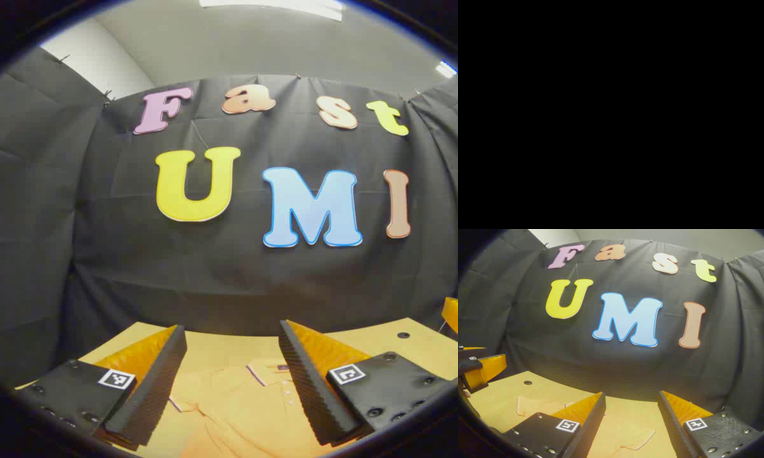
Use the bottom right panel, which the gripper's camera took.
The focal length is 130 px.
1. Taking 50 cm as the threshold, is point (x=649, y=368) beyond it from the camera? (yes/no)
yes
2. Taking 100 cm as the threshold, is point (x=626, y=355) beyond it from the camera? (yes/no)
no
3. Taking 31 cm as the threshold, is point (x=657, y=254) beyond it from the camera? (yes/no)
yes
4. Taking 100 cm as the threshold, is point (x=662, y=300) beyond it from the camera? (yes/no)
no
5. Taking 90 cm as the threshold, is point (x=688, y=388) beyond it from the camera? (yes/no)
no
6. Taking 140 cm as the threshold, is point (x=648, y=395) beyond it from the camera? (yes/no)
no
